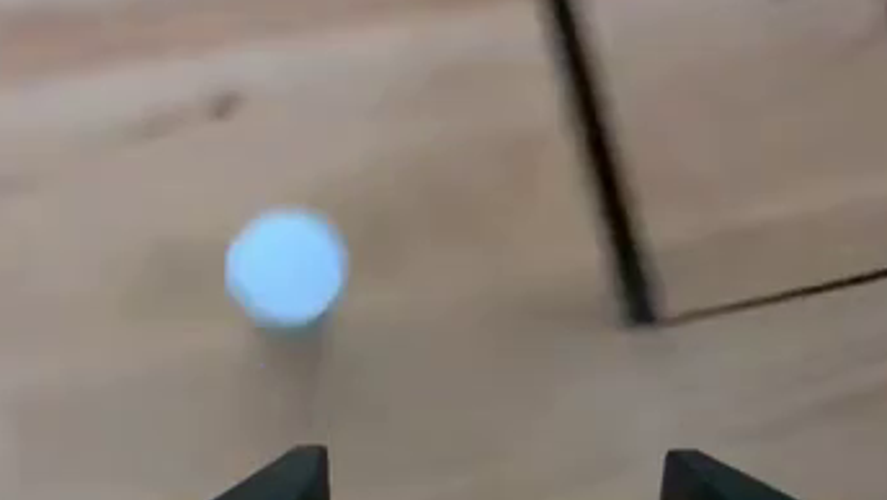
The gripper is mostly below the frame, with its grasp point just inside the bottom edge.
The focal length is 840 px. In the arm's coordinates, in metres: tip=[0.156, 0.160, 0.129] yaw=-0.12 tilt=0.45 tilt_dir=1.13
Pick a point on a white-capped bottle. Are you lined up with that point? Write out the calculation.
White-capped bottle: at (287, 269)
Spot straight below the gripper: (398, 444)
Gap right in the picture ≈ -0.032 m
Gap up in the picture ≈ 0.043 m
Picture right, in the arm's axes = (cos(yaw), sin(yaw)) = (cos(-0.12), sin(-0.12)) = (0.993, -0.120)
Picture up, in the arm's axes = (-sin(yaw), cos(yaw)) = (0.120, 0.993)
Move = gap right * picture right + gap up * picture up = -0.032 * (0.993, -0.120) + 0.043 * (0.120, 0.993) = (-0.027, 0.047) m
Goal = tip + move = (0.156, 0.160) + (-0.027, 0.047) = (0.129, 0.207) m
Length of the move = sqrt((-0.027)^2 + 0.047^2) = 0.054 m
Lined up (within 0.02 m)? 0.054 >= 0.02, so no
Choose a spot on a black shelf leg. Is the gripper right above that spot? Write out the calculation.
Black shelf leg: at (586, 104)
Spot straight below the gripper: (398, 444)
Gap right in the picture ≈ 0.061 m
Gap up in the picture ≈ 0.110 m
Picture right, in the arm's axes = (cos(yaw), sin(yaw)) = (cos(-0.12), sin(-0.12)) = (0.993, -0.120)
Picture up, in the arm's axes = (-sin(yaw), cos(yaw)) = (0.120, 0.993)
Move = gap right * picture right + gap up * picture up = 0.061 * (0.993, -0.120) + 0.110 * (0.120, 0.993) = (0.074, 0.102) m
Goal = tip + move = (0.156, 0.160) + (0.074, 0.102) = (0.230, 0.262) m
Length of the move = sqrt(0.074^2 + 0.102^2) = 0.126 m
Lined up (within 0.02 m)? 0.126 >= 0.02, so no
